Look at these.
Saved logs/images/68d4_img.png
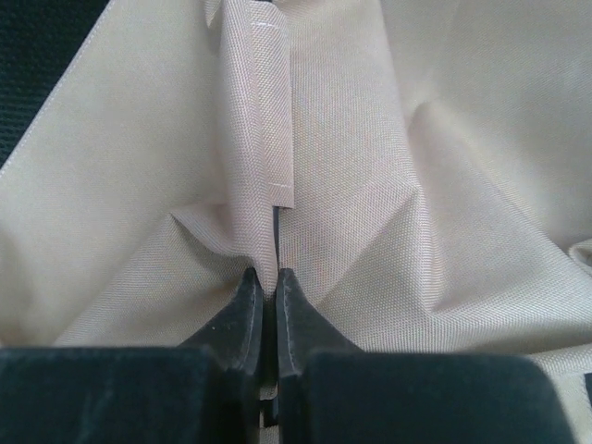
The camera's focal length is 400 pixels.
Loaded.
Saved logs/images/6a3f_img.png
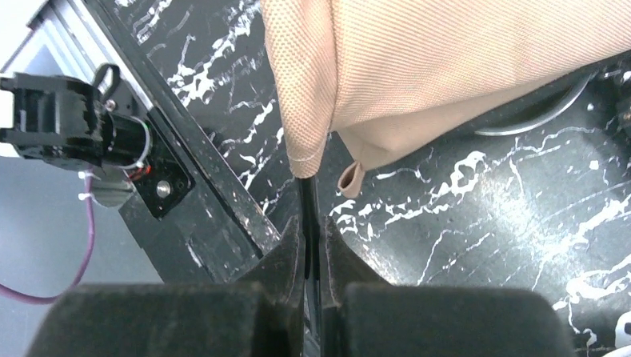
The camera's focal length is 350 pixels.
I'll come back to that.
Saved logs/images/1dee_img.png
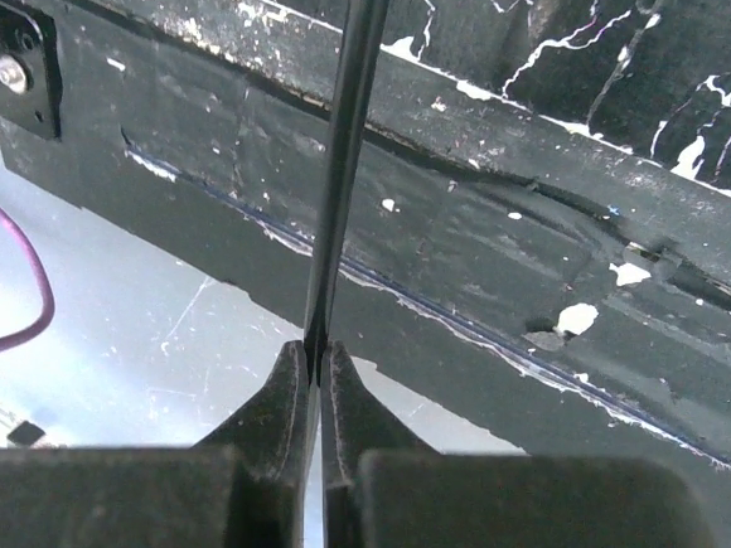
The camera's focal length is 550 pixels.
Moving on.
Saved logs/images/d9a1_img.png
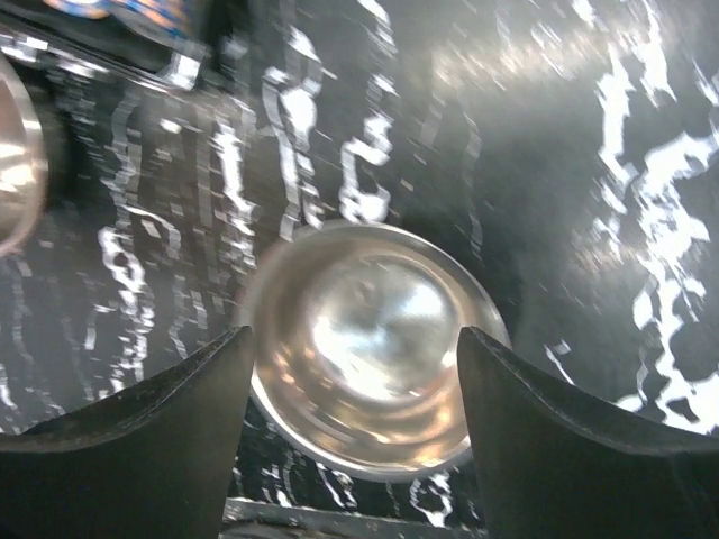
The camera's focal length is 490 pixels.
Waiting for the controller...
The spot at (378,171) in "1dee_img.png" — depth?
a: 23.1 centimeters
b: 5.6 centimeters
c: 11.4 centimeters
a
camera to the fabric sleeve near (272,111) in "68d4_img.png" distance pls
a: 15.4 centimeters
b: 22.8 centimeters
a
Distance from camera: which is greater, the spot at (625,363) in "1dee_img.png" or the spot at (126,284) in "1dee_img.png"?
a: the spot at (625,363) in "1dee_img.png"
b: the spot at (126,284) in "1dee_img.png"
b
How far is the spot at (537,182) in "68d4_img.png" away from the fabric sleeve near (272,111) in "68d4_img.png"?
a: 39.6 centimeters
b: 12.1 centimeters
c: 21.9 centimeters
b
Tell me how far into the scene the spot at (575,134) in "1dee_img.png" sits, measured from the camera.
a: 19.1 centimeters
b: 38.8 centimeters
a
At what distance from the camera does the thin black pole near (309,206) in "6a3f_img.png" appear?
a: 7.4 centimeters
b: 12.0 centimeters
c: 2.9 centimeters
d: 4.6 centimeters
b
